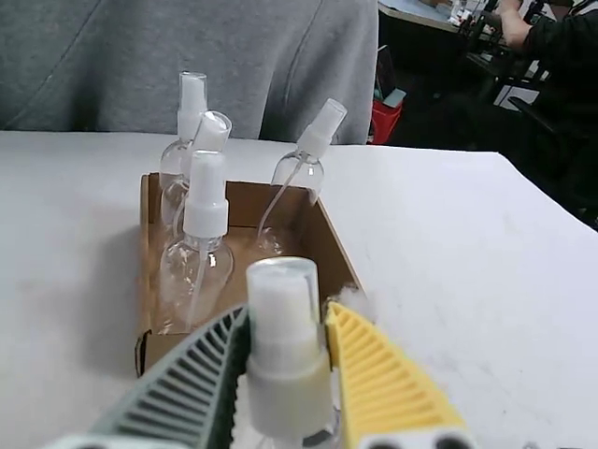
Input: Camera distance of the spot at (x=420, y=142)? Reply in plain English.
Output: The camera is 1.818m from the spot at (x=420, y=142).
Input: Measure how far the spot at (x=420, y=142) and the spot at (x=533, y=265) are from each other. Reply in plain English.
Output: Estimated: 1.412m.
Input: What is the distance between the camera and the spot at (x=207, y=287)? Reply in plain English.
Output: 0.242m, roughly.
